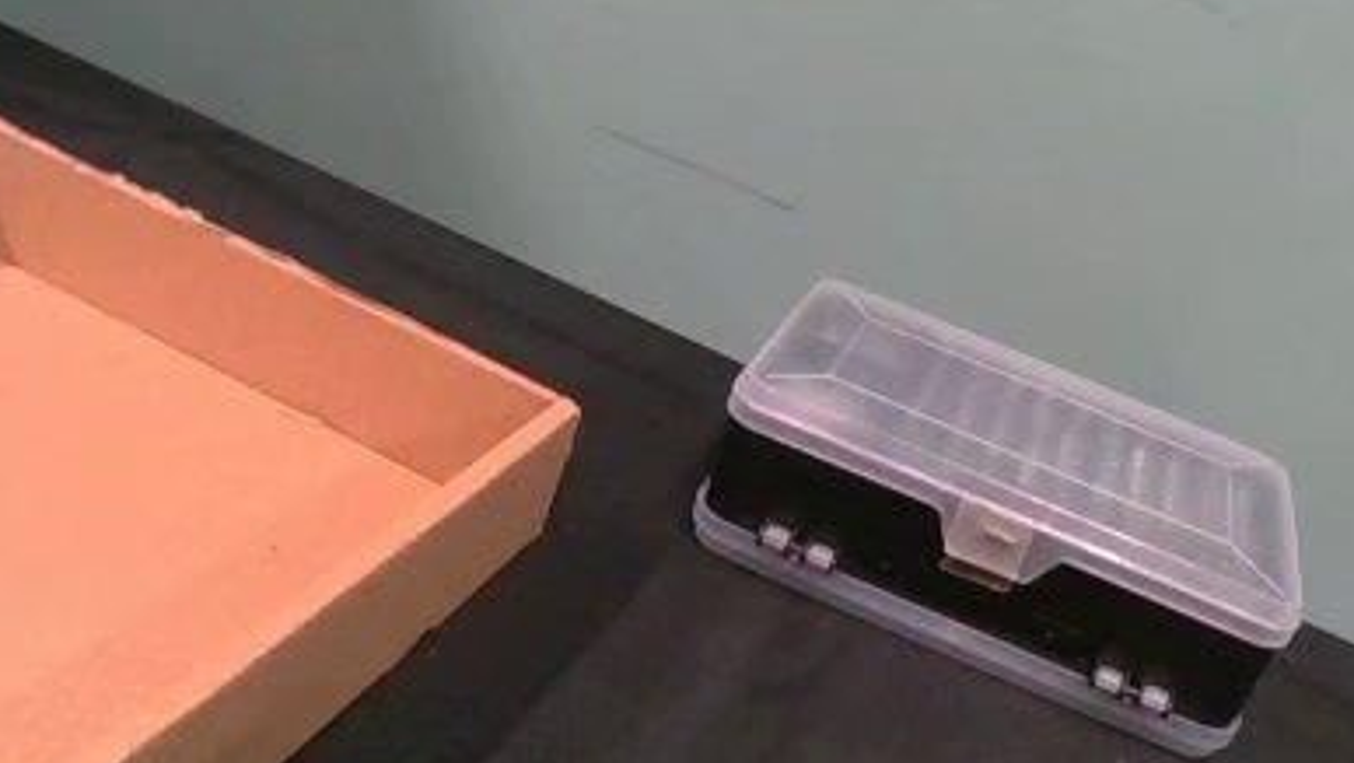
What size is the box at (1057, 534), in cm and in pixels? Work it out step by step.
Actual span ≈ 15.3 cm
Edge pixels: (734, 397), (1291, 634)
Span in the image = √((1291 − 734)² + (634 − 397)²) = 605 px
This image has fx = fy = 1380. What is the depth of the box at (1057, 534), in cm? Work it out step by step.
Distance from the camera = focal length × actual span / span in the image = 1380 × 15.3 / 605 = 34.9 cm
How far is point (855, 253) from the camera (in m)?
0.741
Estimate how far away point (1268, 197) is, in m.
0.655
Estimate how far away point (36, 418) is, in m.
0.335
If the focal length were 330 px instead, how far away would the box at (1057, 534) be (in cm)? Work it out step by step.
Distance from the camera = focal length × actual span / span in the image = 330 × 15.3 / 605 = 8.3 cm
